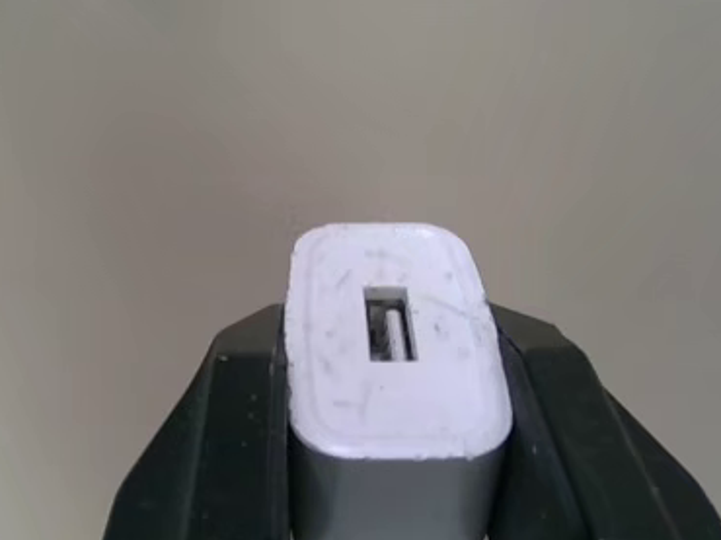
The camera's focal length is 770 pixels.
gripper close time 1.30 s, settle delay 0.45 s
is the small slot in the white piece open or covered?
Open
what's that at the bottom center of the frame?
It's a scuffed white rounded block with a small rectangular slot in its face and a grey side below.
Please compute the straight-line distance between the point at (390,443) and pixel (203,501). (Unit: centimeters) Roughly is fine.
2 centimetres
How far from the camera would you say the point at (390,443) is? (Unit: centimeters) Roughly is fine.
7 centimetres
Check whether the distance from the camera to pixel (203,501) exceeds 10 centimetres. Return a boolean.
false
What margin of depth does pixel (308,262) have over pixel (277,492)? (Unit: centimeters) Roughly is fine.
3 centimetres
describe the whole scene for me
A scuffed white and grey rounded piece sits at the bottom center, with dark gripper-like parts on either side. Behind it is a plain, blurry grey-beige surface. Nothing else stands out in view.
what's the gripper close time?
1.30 s
